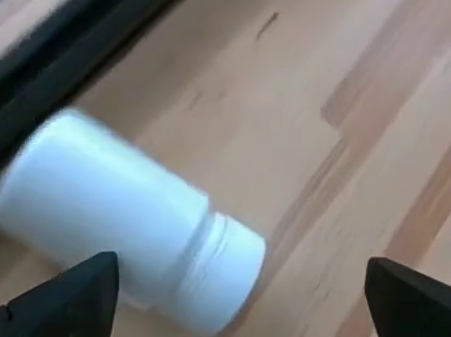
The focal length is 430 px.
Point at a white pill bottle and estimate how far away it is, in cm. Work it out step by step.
Position in the image: (90, 200)
Edge pixels: (16, 156), (250, 292)
Size in pixels = sqrt((250 - 16)^2 + (292 - 156)^2) = 271 px
Real size: about 7.3 cm
Distance = focal length * real size / size in pixels = 430 * 7.3 / 271 = 11.6 cm
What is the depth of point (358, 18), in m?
0.183
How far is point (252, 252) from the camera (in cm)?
12.3
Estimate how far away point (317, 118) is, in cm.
17.0
